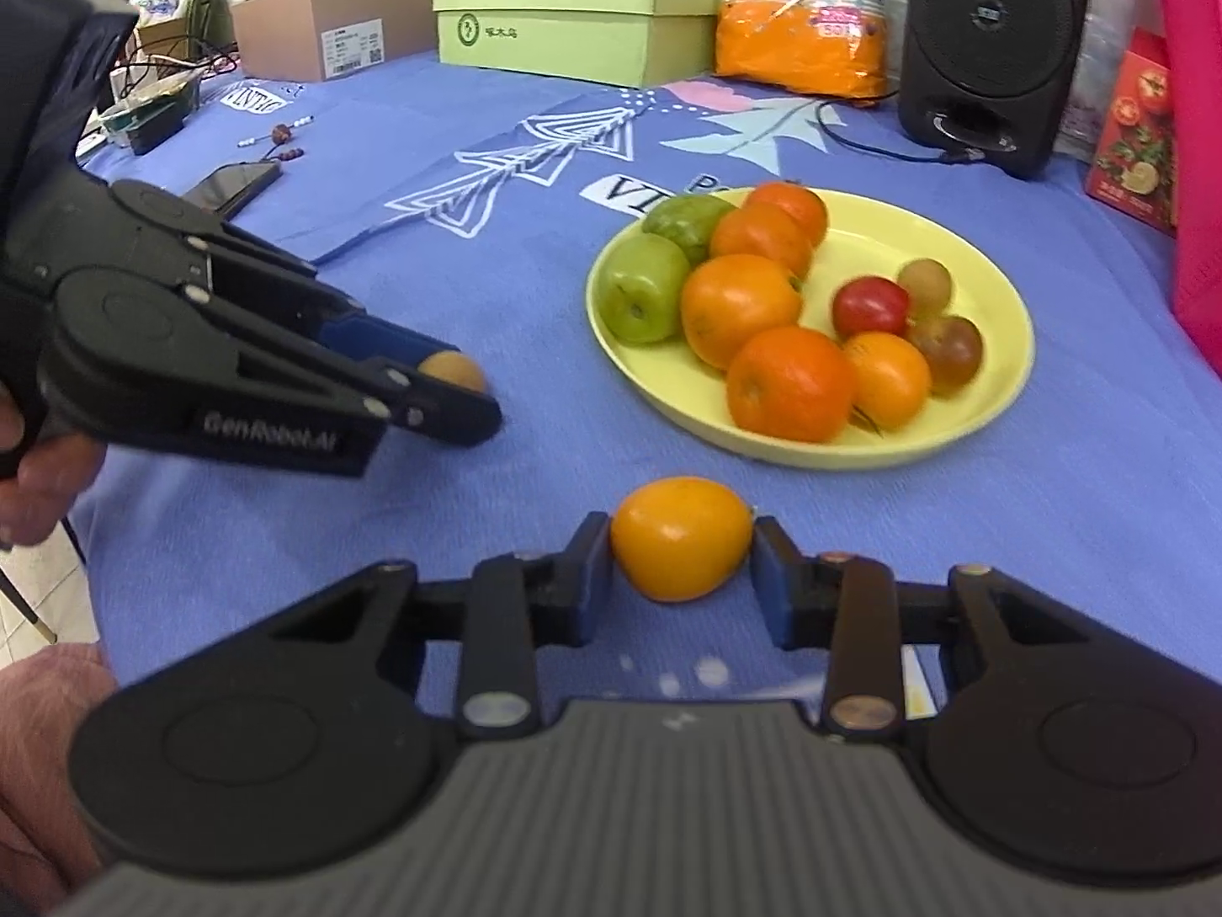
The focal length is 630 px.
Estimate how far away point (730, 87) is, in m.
0.47
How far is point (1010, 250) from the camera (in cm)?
30.0
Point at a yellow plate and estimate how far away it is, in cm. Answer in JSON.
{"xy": [874, 237], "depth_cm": 30.1}
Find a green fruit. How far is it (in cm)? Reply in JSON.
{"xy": [640, 279], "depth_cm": 22.8}
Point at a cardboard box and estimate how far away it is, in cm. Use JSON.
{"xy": [346, 24], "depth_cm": 54.3}
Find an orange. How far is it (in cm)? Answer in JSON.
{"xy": [790, 381], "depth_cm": 18.0}
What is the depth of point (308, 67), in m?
0.56
